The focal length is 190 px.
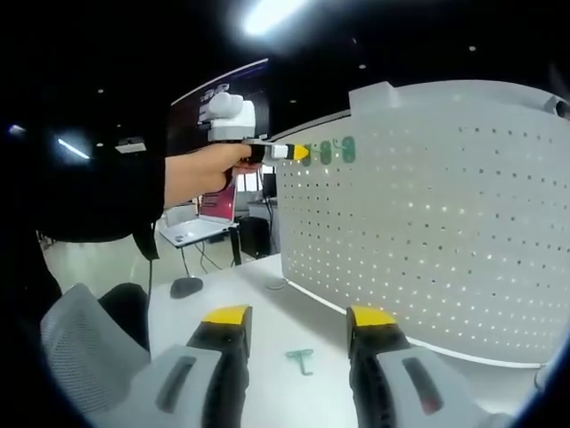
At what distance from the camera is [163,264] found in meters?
2.388

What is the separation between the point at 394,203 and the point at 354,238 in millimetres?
93

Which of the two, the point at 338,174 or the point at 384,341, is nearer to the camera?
the point at 384,341

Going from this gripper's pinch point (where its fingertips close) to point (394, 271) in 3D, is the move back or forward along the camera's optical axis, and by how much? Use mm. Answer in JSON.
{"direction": "forward", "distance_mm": 128}

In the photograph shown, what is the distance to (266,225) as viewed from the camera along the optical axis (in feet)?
8.769

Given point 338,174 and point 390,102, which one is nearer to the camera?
point 338,174

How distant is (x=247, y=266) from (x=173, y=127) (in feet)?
2.489

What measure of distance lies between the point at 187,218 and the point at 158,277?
2.025 meters

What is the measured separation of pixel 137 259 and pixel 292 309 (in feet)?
11.762

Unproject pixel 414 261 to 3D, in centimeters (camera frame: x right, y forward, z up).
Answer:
(17.0, 22.7, -6.2)

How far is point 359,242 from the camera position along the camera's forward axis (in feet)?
0.987

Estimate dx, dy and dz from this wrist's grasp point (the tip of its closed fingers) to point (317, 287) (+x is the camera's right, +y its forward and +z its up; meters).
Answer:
(0.036, 0.271, -0.098)

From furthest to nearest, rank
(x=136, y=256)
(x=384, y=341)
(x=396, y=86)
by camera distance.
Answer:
1. (x=136, y=256)
2. (x=396, y=86)
3. (x=384, y=341)

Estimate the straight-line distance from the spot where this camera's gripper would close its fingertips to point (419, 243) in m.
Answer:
0.185

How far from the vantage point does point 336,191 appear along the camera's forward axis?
12.76 inches

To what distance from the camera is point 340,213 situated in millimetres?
323

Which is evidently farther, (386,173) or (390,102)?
(390,102)

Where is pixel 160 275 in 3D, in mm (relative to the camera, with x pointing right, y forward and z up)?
(-1879, 2039, -782)

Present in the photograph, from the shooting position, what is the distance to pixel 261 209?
2.822 metres

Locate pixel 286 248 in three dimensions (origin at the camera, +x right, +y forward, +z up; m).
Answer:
(-0.025, 0.471, -0.075)

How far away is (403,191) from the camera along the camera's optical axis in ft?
0.753

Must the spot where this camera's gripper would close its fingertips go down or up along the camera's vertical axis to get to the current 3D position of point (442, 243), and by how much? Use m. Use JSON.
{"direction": "up", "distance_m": 0.022}

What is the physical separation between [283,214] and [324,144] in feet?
0.654

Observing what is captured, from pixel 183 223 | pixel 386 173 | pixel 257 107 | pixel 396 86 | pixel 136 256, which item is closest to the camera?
pixel 386 173

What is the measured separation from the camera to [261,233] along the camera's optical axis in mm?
2628

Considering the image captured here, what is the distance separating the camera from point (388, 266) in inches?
10.34

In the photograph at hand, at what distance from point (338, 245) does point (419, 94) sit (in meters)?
2.895
